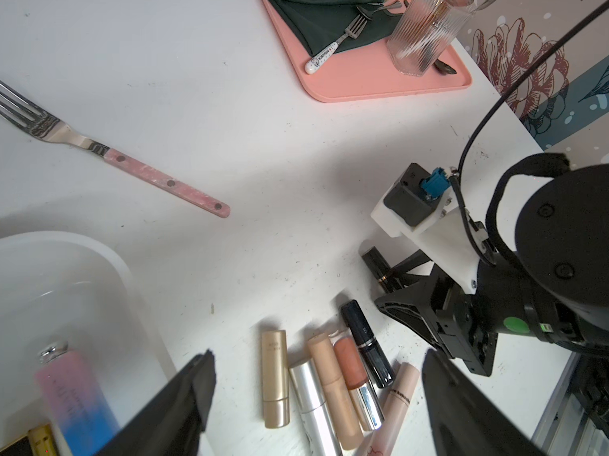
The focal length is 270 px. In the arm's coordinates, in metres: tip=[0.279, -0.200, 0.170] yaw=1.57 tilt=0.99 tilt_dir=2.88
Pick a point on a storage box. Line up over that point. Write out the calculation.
Storage box: pixel (23, 267)
Going straight down, the gripper lands at: (252, 360)
Gap right in the picture ≈ -0.152 m
Gap up in the picture ≈ 0.049 m
Picture right, in the arm's axes = (cos(yaw), sin(yaw)) = (cos(1.57), sin(1.57)) = (0.001, 1.000)
Picture up, in the arm's axes = (-sin(yaw), cos(yaw)) = (-1.000, 0.001)
Move = gap right × picture right + gap up × picture up = -0.152 × (0.001, 1.000) + 0.049 × (-1.000, 0.001) = (-0.049, -0.152) m
Target = tip + move = (0.279, -0.200) + (-0.049, -0.152) = (0.230, -0.352) m
Length of the move = √((-0.049)² + (-0.152)²) = 0.160 m
Lined up already (within 0.02 m)? 0.160 ≥ 0.02, so no
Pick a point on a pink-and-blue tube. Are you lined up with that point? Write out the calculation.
Pink-and-blue tube: pixel (73, 395)
Going straight down, the gripper lands at: (252, 360)
Gap right in the picture ≈ -0.111 m
Gap up in the picture ≈ -0.017 m
Picture right, in the arm's axes = (cos(yaw), sin(yaw)) = (cos(1.57), sin(1.57)) = (0.001, 1.000)
Picture up, in the arm's axes = (-sin(yaw), cos(yaw)) = (-1.000, 0.001)
Move = gap right × picture right + gap up × picture up = -0.111 × (0.001, 1.000) + (-0.017) × (-1.000, 0.001) = (0.017, -0.111) m
Target = tip + move = (0.279, -0.200) + (0.017, -0.111) = (0.296, -0.311) m
Length of the move = √(0.017² + (-0.111)²) = 0.112 m
Lined up (within 0.02 m)? 0.112 ≥ 0.02, so no
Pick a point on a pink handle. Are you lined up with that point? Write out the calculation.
Pink handle: pixel (107, 155)
Going straight down, the gripper lands at: (252, 360)
Gap right in the picture ≈ -0.145 m
Gap up in the picture ≈ 0.152 m
Picture right, in the arm's axes = (cos(yaw), sin(yaw)) = (cos(1.57), sin(1.57)) = (0.001, 1.000)
Picture up, in the arm's axes = (-sin(yaw), cos(yaw)) = (-1.000, 0.001)
Move = gap right × picture right + gap up × picture up = -0.145 × (0.001, 1.000) + 0.152 × (-1.000, 0.001) = (-0.152, -0.145) m
Target = tip + move = (0.279, -0.200) + (-0.152, -0.145) = (0.127, -0.345) m
Length of the move = √((-0.152)² + (-0.145)²) = 0.210 m
Lined up (within 0.02 m)? 0.210 ≥ 0.02, so no
